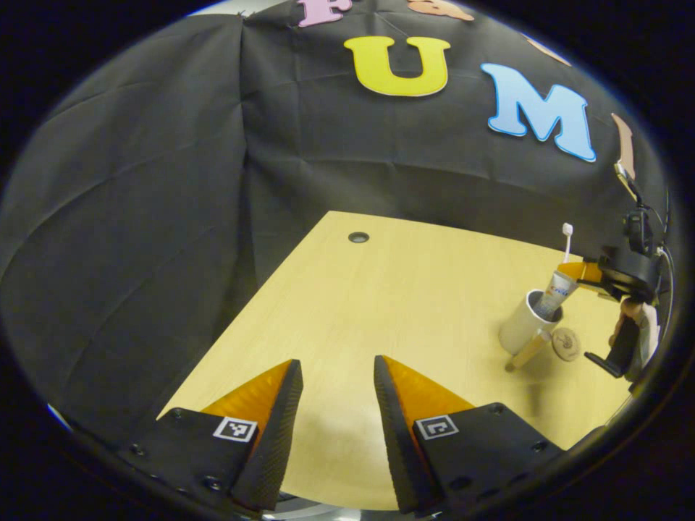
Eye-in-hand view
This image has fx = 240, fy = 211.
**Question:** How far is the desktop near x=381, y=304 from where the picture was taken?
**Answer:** 46.4cm

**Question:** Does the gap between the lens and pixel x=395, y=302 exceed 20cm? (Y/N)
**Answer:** Y

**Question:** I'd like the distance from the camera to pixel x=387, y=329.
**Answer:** 40.8cm

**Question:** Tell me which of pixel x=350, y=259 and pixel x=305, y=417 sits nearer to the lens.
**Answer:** pixel x=305, y=417

